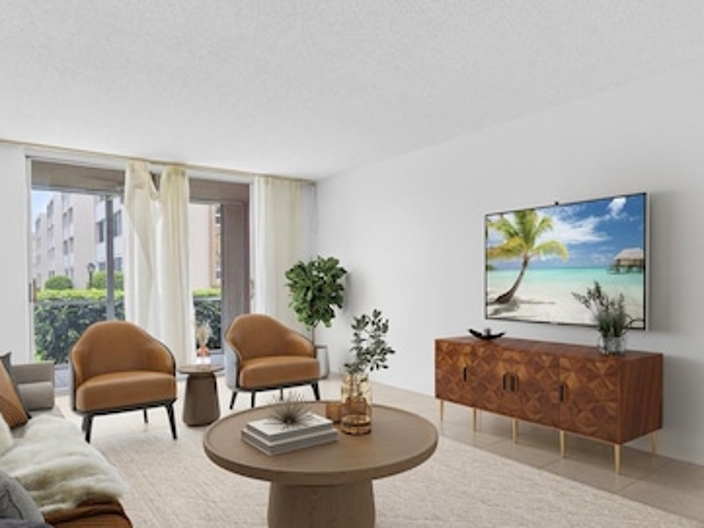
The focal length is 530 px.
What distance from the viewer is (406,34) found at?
9.78 ft

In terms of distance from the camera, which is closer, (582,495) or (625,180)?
(582,495)

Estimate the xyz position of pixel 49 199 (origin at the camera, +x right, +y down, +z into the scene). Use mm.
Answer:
(-3131, -652, 5620)

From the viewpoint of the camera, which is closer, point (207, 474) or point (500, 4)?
point (500, 4)

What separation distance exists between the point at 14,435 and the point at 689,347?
3843 mm

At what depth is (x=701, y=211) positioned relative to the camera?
332cm

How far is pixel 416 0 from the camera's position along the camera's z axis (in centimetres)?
264

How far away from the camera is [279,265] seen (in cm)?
669

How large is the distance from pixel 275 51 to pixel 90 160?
3.25 metres

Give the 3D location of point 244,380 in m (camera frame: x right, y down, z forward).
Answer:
(-0.89, 0.99, 4.41)

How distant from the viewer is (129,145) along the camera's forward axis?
203 inches

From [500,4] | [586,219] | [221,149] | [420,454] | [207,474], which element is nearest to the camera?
[420,454]

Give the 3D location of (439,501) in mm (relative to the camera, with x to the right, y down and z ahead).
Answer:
(463, 1253, 2724)

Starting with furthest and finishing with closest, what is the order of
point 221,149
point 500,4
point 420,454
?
point 221,149 > point 500,4 > point 420,454

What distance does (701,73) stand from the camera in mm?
3337

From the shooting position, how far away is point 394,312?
5.79 m

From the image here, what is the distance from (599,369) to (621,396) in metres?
0.19

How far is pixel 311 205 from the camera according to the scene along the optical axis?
7.08m

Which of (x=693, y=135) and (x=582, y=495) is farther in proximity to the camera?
(x=693, y=135)

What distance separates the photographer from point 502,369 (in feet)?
12.3

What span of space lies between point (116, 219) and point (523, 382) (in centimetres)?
465

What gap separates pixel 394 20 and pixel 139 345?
3.00 meters

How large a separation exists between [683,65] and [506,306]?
2071mm
